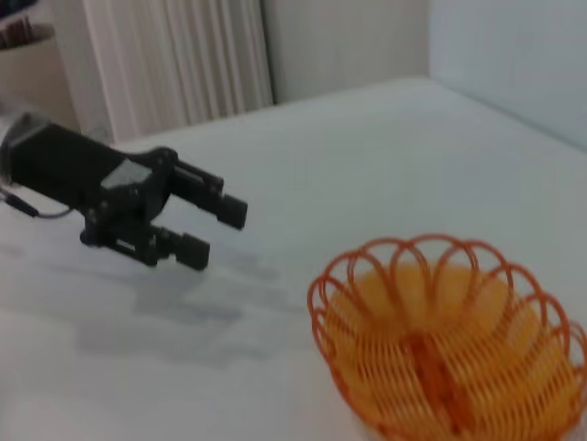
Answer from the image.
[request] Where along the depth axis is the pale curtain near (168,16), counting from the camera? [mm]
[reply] Around 1714 mm.
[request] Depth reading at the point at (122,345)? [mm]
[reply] Around 465 mm.
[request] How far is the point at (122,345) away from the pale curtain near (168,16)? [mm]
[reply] Around 1375 mm.
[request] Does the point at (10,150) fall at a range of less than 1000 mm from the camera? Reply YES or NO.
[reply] YES.
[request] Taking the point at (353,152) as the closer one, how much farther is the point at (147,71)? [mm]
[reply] Around 1067 mm.
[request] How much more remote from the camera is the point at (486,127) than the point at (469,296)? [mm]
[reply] Around 276 mm.
